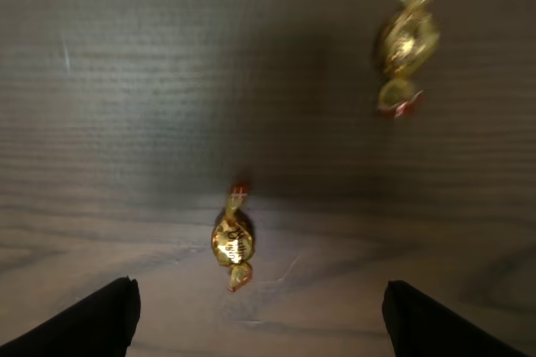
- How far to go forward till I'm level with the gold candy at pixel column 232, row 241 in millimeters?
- 50 mm
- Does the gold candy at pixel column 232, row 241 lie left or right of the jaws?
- left
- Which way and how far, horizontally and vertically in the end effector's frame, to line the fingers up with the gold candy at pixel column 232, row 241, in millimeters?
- 17 mm left, then 25 mm down
